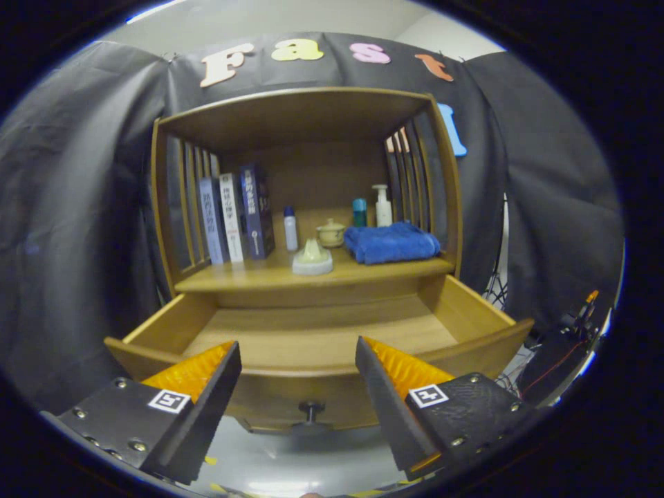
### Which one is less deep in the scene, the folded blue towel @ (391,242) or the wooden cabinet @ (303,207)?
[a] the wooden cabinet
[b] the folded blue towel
b

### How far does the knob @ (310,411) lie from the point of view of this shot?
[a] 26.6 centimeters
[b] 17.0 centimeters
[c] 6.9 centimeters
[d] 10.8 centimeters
b

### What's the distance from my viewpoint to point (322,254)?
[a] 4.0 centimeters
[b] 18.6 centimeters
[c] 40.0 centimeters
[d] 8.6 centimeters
c

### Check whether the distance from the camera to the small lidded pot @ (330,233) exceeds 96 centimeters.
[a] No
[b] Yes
a

